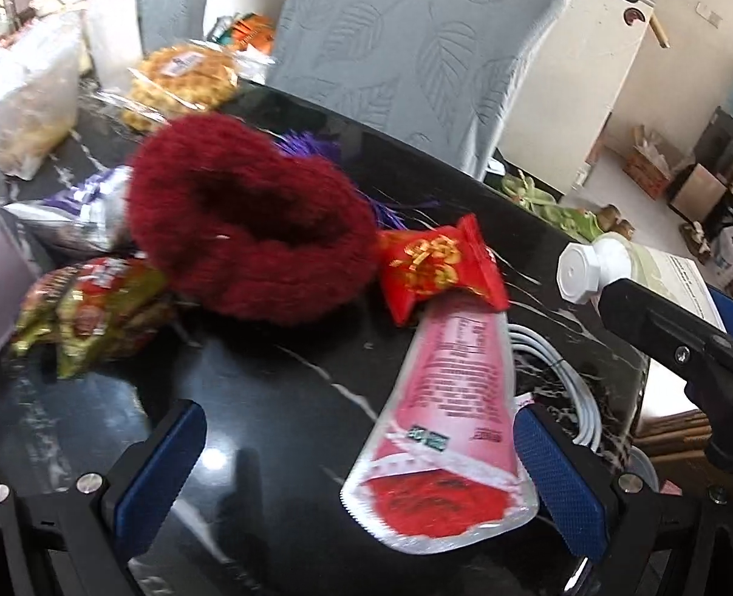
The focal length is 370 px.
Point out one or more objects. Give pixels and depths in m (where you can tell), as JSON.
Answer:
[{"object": "pink sachet", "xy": [449, 412], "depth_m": 0.142}, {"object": "dark red fuzzy knit ring", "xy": [249, 229]}, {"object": "silver bag", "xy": [78, 212], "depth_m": 0.149}, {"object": "coiled white cable", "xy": [569, 370]}, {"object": "red foil packet", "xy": [436, 266], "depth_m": 0.161}, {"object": "tube", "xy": [655, 266], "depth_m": 0.122}]

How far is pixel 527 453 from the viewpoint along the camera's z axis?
100 millimetres

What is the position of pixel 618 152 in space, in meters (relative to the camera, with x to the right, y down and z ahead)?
(1.713, -0.977, 1.960)

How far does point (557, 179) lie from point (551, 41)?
61.1cm

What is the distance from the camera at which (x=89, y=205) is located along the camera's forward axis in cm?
15.2

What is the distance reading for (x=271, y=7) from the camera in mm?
1665

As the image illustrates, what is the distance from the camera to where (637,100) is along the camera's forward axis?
164.5cm

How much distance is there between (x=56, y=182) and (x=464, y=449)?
340 mm

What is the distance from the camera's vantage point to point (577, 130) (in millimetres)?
1215

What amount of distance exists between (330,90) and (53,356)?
1.686ft

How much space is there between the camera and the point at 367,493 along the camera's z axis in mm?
125

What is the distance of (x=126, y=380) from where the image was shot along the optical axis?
14.5 centimetres

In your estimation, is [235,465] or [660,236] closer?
[235,465]

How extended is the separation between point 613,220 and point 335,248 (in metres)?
1.719

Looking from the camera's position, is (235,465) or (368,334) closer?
(235,465)

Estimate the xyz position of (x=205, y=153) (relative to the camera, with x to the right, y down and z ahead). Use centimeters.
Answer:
(-5.3, -4.8, 10.9)

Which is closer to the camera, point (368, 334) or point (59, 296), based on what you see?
point (59, 296)

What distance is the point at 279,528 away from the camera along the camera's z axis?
12.1 centimetres
